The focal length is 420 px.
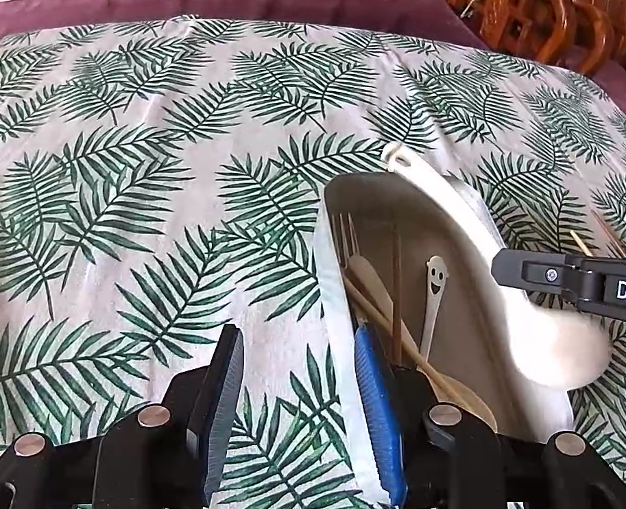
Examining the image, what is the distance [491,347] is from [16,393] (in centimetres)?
32.1

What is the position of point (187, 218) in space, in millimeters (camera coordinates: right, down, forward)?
(-96, -27, 311)

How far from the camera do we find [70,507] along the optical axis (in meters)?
0.065

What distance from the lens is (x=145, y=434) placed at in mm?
74

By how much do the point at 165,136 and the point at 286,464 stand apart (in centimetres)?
29.6

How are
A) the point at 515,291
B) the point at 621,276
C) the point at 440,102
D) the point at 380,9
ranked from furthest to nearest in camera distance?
the point at 380,9, the point at 440,102, the point at 515,291, the point at 621,276

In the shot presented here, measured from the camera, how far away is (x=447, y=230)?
331 millimetres

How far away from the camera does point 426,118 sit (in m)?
0.443

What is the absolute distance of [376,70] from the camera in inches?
19.67

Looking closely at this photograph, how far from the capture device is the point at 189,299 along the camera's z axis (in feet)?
0.885

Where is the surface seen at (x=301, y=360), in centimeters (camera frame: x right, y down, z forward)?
(-0.7, 6.6, 25.7)

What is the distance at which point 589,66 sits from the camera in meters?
0.737

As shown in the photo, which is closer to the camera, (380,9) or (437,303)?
(437,303)

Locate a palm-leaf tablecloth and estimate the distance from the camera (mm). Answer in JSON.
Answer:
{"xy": [40, 203], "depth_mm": 296}

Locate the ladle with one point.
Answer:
[465,231]

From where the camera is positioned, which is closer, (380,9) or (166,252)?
(166,252)

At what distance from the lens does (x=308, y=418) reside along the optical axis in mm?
235

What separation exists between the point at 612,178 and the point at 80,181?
2.018 ft

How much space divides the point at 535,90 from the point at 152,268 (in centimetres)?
61.0
